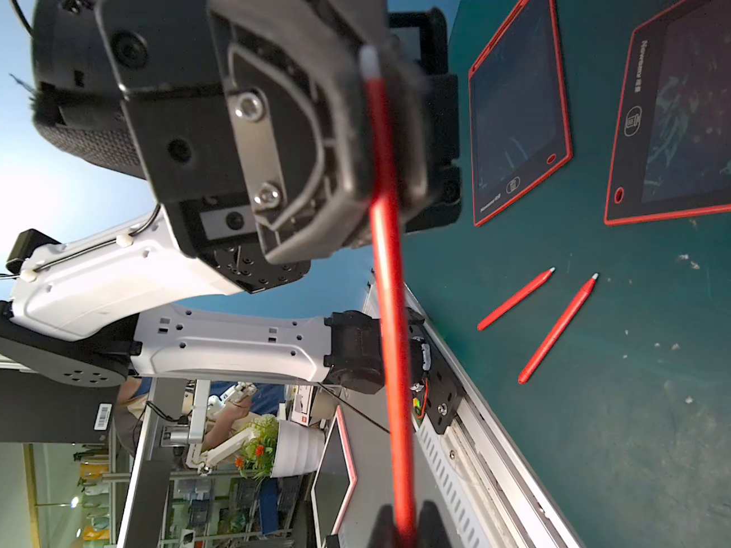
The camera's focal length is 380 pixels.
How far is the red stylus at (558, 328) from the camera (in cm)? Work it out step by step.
Actual size ≈ 11.3 cm
Endpoints: (519, 383), (598, 274)
Size in the image = √((598 − 519)² + (383 − 274)²) = 135 px
Distance = focal length × actual size / size in the image = 380 × 11.3 / 135 = 31.8 cm
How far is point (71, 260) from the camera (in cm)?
28.7
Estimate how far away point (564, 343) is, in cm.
31.7
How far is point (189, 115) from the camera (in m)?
0.111
